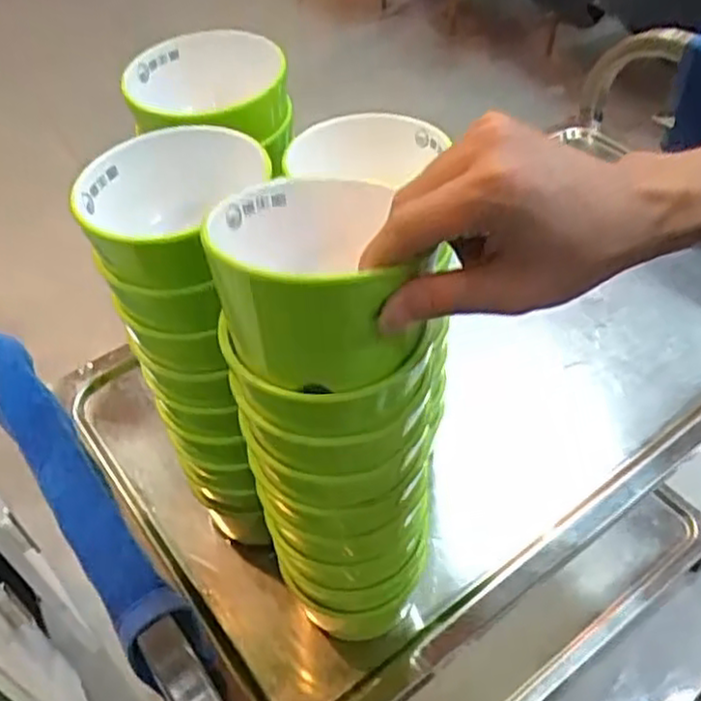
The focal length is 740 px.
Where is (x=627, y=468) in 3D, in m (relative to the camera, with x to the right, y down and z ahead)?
(0.249, 0.106, 0.666)

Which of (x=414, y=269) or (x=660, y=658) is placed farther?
(x=660, y=658)

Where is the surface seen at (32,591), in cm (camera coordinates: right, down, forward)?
(-40.5, 30.6, 94.1)

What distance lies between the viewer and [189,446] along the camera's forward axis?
0.513 meters

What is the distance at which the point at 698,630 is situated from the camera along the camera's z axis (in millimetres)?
1258

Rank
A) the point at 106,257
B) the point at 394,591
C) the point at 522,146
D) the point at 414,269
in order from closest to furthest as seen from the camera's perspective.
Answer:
the point at 522,146
the point at 414,269
the point at 106,257
the point at 394,591

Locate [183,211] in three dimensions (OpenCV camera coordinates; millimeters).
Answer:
(-104, -86, 460)

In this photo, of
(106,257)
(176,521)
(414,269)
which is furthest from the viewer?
(176,521)

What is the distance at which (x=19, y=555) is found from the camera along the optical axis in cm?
92.3

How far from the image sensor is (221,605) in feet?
1.919

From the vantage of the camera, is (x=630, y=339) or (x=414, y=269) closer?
(x=414, y=269)

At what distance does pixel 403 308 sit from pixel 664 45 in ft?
2.617

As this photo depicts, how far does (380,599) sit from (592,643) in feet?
2.304

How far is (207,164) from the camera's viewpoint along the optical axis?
459 mm

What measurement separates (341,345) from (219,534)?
35.2 cm

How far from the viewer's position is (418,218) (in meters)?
0.293

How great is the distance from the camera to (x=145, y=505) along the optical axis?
2.151ft

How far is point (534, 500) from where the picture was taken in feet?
2.553

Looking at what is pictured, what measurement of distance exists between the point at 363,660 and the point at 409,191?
15.80 inches

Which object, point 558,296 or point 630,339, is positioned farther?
point 630,339

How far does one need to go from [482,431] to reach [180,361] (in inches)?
14.62

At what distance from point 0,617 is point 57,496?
46.4cm

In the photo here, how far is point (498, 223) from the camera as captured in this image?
0.939 ft
